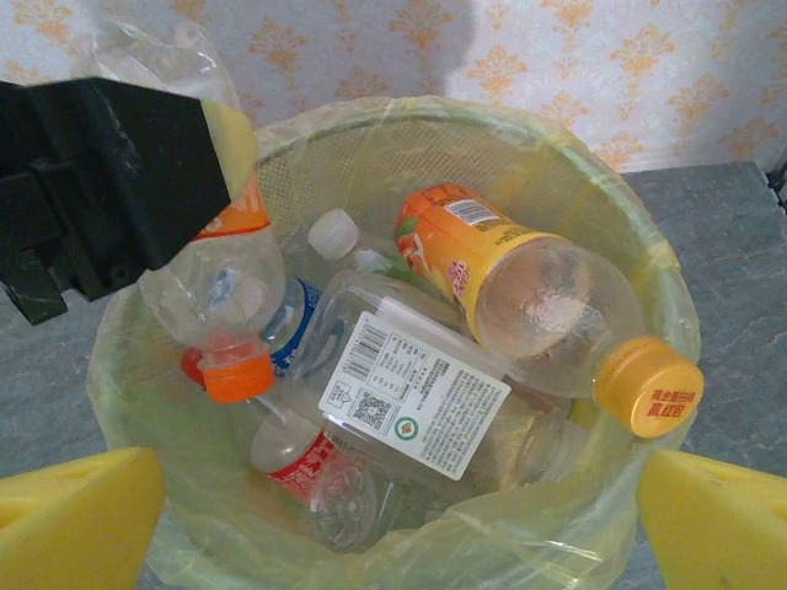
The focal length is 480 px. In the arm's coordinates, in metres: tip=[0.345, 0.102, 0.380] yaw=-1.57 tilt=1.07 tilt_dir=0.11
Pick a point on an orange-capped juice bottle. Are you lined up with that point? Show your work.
Orange-capped juice bottle: at (547, 304)
Going straight down, the gripper lands at: (447, 534)
Offset right in the picture ≈ 0.046 m
Offset up in the picture ≈ 0.082 m
Picture right, in the arm's axes = (cos(yaw), sin(yaw)) = (cos(-1.57), sin(-1.57)) = (0.001, -1.000)
Picture up, in the arm's axes = (-sin(yaw), cos(yaw)) = (1.000, 0.001)
Move = offset right × picture right + offset up × picture up = 0.046 × (0.001, -1.000) + 0.082 × (1.000, 0.001) = (0.082, -0.046) m
Goal = tip + move = (0.345, 0.102) + (0.082, -0.046) = (0.427, 0.056) m
Distance to move = √(0.082² + (-0.046)²) = 0.094 m
Lined up (within 0.02 m)? 0.094 ≥ 0.02, so no
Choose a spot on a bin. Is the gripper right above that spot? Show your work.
Bin: at (357, 154)
Going straight down, the gripper lands at: (447, 534)
Offset right in the picture ≈ -0.045 m
Offset up in the picture ≈ 0.219 m
Picture right, in the arm's axes = (cos(yaw), sin(yaw)) = (cos(-1.57), sin(-1.57)) = (0.001, -1.000)
Picture up, in the arm's axes = (-sin(yaw), cos(yaw)) = (1.000, 0.001)
Move = offset right × picture right + offset up × picture up = -0.045 × (0.001, -1.000) + 0.219 × (1.000, 0.001) = (0.219, 0.045) m
Goal = tip + move = (0.345, 0.102) + (0.219, 0.045) = (0.564, 0.147) m
Distance to move = √(0.219² + 0.045²) = 0.224 m
Lined up (within 0.02 m)? 0.224 ≥ 0.02, so no
